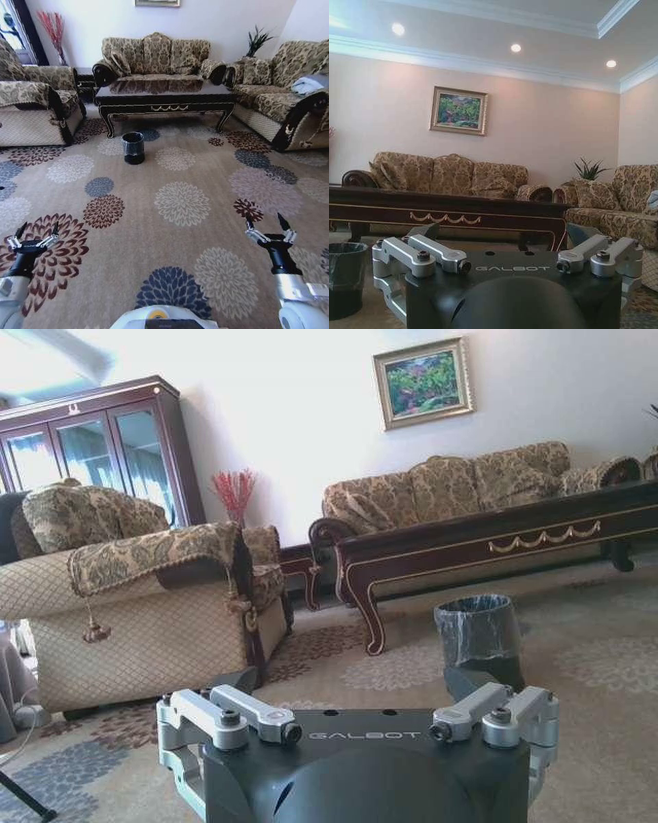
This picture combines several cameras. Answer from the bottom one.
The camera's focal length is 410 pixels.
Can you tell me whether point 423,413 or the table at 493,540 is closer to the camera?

the table at 493,540

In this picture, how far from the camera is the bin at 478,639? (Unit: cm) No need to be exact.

112 cm

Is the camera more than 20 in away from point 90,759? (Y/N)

Y

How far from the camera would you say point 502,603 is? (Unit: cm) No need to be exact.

122 cm

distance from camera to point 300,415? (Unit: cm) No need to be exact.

364 cm

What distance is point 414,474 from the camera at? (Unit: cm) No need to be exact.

343 cm

